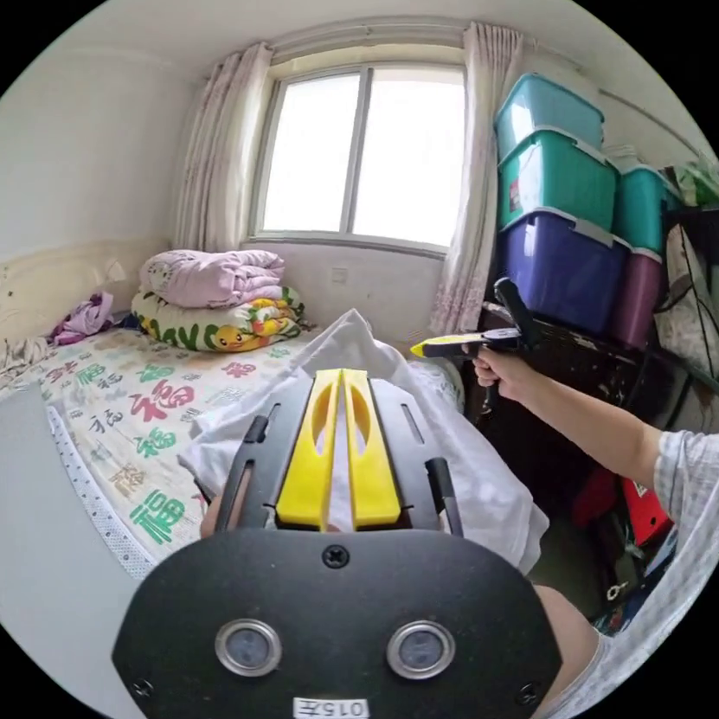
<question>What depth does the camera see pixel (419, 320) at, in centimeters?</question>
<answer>Depth: 138.2 centimeters.</answer>
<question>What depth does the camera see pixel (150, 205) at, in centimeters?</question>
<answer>Depth: 129.7 centimeters.</answer>
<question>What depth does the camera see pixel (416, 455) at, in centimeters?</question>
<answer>Depth: 7.7 centimeters.</answer>
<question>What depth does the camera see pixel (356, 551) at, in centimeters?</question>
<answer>Depth: 4.5 centimeters.</answer>
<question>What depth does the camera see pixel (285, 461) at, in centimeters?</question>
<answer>Depth: 7.2 centimeters.</answer>
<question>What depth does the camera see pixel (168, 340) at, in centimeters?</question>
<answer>Depth: 98.5 centimeters.</answer>
